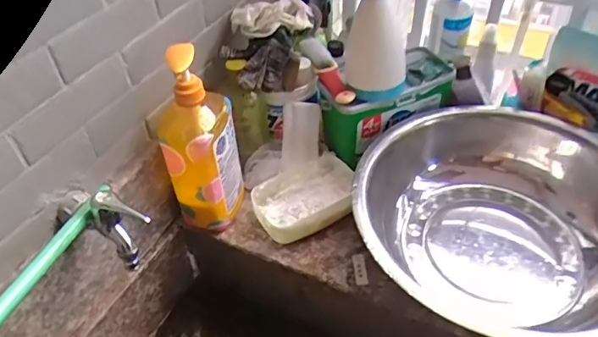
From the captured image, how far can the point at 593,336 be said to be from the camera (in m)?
0.465

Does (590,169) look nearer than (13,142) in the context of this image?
No

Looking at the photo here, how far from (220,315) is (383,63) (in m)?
0.483

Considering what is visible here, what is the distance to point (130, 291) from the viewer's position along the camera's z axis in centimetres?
66.6

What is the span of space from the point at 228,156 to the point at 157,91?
0.387ft

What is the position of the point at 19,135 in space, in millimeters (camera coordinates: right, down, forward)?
(-261, -31, 466)

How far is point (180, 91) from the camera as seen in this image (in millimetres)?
572

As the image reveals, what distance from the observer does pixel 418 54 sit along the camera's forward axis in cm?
76.1

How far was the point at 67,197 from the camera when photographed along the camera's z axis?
0.531m

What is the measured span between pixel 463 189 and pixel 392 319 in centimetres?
22.6

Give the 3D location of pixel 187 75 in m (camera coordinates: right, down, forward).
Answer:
(-0.129, -0.107, 0.574)

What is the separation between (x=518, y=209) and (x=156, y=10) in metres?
0.550

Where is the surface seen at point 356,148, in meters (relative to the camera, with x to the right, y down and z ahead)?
(0.084, -0.029, 0.728)

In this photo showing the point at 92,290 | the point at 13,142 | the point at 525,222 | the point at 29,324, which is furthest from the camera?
the point at 525,222

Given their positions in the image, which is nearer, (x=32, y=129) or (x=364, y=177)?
(x=32, y=129)

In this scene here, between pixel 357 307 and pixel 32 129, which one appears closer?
pixel 32 129

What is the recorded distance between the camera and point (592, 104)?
2.337ft

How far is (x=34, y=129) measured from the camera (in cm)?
47.7

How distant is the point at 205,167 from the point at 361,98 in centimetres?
23.1

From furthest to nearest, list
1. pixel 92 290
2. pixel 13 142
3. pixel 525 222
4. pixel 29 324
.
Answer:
pixel 525 222
pixel 92 290
pixel 29 324
pixel 13 142

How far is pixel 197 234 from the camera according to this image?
2.328 ft

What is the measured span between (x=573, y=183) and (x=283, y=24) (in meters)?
0.427

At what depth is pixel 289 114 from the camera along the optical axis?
2.412 feet
